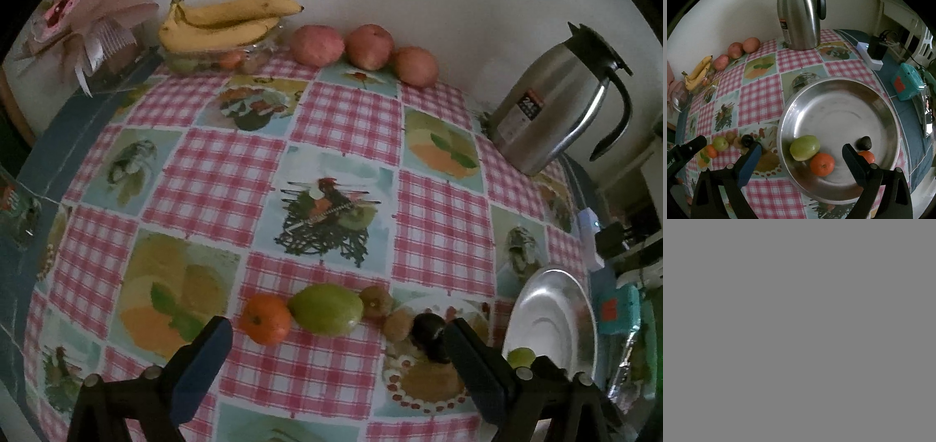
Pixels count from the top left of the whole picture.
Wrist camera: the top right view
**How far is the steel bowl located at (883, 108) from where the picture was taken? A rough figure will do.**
It's about 16 centimetres away.

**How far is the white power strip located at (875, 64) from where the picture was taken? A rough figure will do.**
It's about 21 centimetres away.

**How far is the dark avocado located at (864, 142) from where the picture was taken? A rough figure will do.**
It's about 15 centimetres away.

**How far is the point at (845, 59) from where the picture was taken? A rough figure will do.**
It's about 25 centimetres away.

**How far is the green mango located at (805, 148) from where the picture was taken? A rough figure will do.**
It's about 15 centimetres away.

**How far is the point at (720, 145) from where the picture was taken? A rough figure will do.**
It's about 17 centimetres away.

